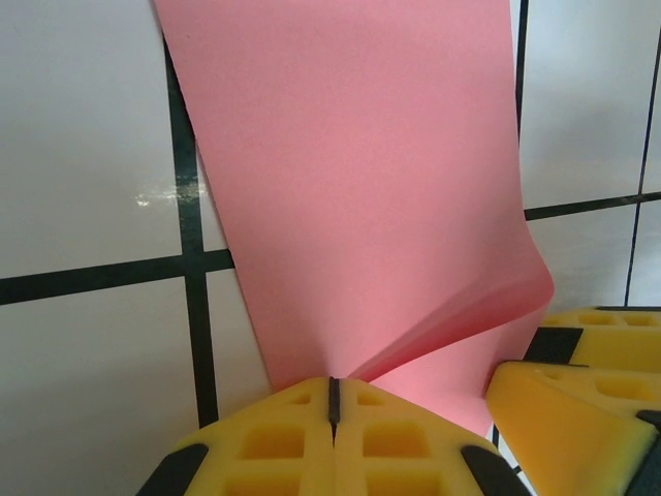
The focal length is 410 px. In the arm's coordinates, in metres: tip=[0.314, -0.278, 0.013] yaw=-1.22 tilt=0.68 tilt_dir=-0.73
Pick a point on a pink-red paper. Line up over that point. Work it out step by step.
Pink-red paper: at (354, 121)
Spot straight below the gripper: (323, 391)
Gap right in the image ≈ 0.008 m
Gap up in the image ≈ 0.062 m
Image right, in the arm's axes = (cos(yaw), sin(yaw)) = (cos(-1.22), sin(-1.22)) = (0.344, -0.939)
Image up, in the arm's axes = (-sin(yaw), cos(yaw)) = (0.939, 0.344)
Move = gap right * image right + gap up * image up = 0.008 * (0.344, -0.939) + 0.062 * (0.939, 0.344) = (0.061, 0.014) m
Target = tip + move = (0.314, -0.278) + (0.061, 0.014) = (0.375, -0.264) m
Length of the move = sqrt(0.061^2 + 0.014^2) = 0.063 m
Already lined up (within 0.02 m)? 0.063 >= 0.02, so no
